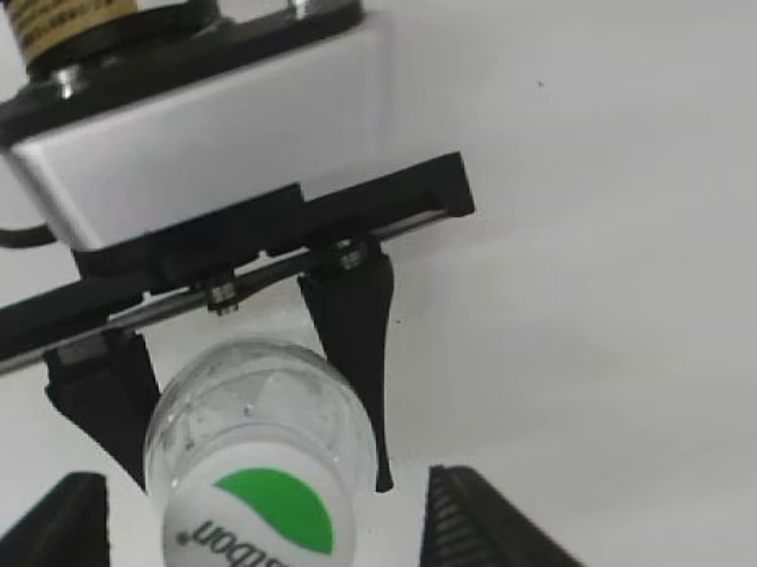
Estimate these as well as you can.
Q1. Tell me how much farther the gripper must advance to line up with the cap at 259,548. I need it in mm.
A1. 7 mm

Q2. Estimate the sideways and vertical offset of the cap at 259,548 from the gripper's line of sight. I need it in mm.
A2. left: 2 mm / down: 9 mm

